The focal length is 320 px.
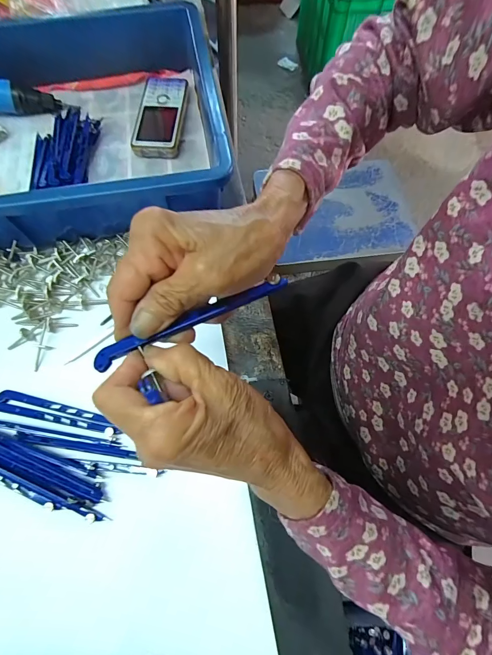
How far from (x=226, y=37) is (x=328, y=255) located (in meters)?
0.591

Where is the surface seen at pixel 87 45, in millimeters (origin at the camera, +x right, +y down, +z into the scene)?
(-206, -365, 444)

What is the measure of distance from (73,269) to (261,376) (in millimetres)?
229

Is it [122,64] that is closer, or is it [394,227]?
[122,64]

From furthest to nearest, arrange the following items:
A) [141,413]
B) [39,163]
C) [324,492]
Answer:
1. [39,163]
2. [324,492]
3. [141,413]

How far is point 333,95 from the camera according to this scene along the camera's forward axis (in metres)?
0.225

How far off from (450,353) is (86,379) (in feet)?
0.999

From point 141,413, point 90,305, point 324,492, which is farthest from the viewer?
point 90,305

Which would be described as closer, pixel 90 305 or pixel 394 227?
pixel 90 305

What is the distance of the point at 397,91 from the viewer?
0.238 metres

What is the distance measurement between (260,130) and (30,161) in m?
1.405

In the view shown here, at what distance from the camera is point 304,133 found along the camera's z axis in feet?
0.722

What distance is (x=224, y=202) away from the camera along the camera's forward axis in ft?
1.279

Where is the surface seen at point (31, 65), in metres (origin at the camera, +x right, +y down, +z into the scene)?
(-0.286, -0.348, 0.454)

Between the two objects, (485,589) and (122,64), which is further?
(122,64)

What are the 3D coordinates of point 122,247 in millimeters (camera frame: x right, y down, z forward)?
(-136, -86, 357)

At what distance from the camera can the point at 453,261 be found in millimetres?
206

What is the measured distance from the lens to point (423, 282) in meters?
0.226

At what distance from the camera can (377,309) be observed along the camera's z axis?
0.852 ft

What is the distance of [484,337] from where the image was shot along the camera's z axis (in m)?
0.190

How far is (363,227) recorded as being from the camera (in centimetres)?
110.1

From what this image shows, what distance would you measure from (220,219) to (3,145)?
425 mm

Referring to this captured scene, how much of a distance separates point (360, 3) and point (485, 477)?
5.652 feet
